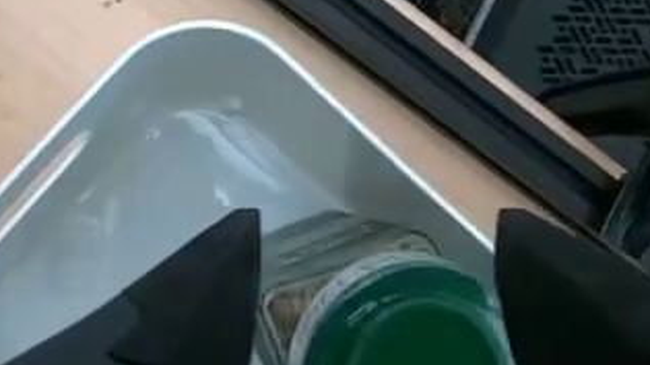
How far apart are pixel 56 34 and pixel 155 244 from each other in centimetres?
7.6

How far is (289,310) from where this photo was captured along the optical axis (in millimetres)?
132

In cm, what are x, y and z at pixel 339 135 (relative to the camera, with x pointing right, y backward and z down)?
(0.3, -15.4, -1.1)

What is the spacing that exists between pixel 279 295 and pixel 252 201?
8.5cm

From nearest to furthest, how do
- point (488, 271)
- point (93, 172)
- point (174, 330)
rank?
point (174, 330)
point (488, 271)
point (93, 172)

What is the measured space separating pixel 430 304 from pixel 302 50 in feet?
0.418

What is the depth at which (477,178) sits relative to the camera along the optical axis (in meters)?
0.241

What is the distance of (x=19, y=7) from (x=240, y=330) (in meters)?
0.166

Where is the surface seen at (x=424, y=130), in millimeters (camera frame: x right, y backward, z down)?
(35, -236, -19)

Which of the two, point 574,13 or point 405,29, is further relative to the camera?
point 574,13

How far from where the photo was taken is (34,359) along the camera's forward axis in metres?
0.061

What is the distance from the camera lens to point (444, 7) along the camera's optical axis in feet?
2.420

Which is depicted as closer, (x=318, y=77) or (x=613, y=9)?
(x=318, y=77)

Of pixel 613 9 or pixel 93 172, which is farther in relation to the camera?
pixel 613 9

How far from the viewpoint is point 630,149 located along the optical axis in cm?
25.7

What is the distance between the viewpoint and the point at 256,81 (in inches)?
6.04

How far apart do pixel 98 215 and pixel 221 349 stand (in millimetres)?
144

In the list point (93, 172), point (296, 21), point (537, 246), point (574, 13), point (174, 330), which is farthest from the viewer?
point (574, 13)

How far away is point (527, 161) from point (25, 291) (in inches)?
6.64

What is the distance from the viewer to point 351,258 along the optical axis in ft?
0.474

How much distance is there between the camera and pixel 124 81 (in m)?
0.143

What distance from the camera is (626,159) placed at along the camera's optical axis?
253mm

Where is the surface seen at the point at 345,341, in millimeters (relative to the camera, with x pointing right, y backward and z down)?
(4, -119, 27)
